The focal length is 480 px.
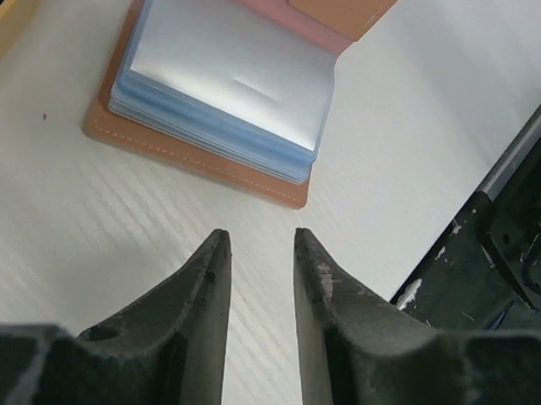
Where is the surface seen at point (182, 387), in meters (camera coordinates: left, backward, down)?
(0.012, -0.064, 0.024)

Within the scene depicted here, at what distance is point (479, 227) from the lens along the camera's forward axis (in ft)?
0.956

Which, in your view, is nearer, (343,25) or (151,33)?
(151,33)

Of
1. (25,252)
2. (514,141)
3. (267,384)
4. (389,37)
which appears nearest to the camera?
(25,252)

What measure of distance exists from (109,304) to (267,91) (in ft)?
0.377

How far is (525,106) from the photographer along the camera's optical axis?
0.327 meters

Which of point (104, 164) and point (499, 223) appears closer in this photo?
point (104, 164)

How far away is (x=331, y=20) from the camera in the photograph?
0.744ft

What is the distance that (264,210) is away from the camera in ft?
0.738

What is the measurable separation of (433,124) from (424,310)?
10.8 cm

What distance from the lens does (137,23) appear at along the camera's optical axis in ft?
0.644

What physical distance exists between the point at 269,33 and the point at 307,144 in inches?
2.24

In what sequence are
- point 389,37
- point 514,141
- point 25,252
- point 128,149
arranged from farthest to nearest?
1. point 514,141
2. point 389,37
3. point 128,149
4. point 25,252

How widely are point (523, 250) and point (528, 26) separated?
0.540 ft

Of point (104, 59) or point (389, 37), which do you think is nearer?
point (104, 59)

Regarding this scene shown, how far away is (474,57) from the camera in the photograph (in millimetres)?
306

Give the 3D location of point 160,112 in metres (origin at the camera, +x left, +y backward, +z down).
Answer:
(0.046, -0.197, -0.038)

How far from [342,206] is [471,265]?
0.098 meters

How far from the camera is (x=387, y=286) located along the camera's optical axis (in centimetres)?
25.6

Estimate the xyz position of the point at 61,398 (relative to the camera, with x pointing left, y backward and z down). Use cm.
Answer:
(1.6, -3.6, 1.5)

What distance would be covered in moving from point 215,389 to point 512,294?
255mm

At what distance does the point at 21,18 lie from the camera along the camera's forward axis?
0.161 meters

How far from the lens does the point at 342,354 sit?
0.058 metres
